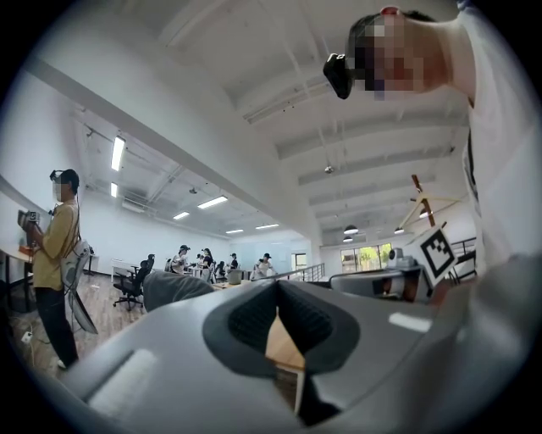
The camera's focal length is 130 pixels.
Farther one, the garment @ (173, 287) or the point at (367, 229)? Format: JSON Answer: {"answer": "point at (367, 229)"}
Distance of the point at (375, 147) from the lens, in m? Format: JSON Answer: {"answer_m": 2.762}
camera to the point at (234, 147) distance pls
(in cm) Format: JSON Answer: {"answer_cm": 168.2}
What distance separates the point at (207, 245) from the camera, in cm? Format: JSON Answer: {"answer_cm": 646.0}
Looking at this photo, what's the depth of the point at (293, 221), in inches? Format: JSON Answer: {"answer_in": 140.7}
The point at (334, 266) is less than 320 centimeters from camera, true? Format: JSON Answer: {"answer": false}
